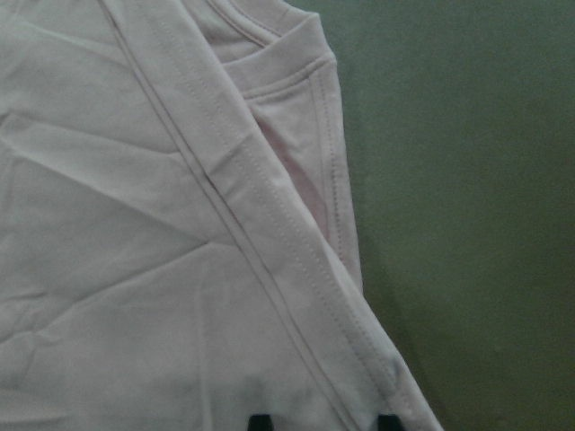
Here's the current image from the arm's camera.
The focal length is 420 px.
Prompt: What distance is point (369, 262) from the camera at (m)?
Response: I'd say 0.161 metres.

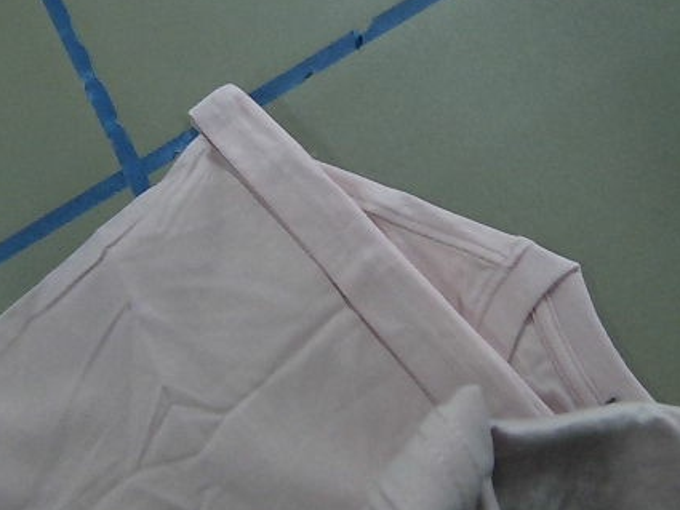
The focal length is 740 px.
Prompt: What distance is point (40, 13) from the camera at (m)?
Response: I'd say 0.392 metres.

